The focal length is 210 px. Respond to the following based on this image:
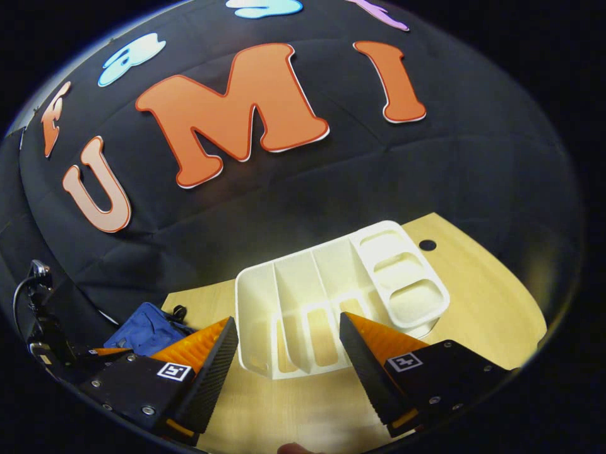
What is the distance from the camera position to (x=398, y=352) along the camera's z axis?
7.9cm

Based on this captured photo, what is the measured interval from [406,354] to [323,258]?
1.090ft

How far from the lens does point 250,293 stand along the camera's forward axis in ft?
1.32

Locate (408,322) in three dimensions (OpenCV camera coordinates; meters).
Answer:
(0.152, 0.148, 0.225)

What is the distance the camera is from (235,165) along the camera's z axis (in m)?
0.40

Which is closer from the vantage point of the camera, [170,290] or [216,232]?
[216,232]

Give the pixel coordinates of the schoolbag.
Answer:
(144, 327)

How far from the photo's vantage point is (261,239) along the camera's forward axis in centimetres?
54.6

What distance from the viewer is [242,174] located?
1.375 feet

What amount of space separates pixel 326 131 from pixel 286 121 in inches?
3.48

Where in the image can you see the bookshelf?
[339,296]

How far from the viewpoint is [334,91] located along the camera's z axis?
0.34 meters

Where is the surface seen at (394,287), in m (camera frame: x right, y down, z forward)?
(0.143, 0.104, 0.276)

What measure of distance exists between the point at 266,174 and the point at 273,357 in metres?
0.46

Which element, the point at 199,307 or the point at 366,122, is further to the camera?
the point at 199,307

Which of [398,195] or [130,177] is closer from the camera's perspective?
[130,177]

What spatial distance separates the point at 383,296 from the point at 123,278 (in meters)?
0.88

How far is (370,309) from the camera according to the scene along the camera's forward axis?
402mm

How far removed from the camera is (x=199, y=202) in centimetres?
43.7

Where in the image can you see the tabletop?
(479, 296)
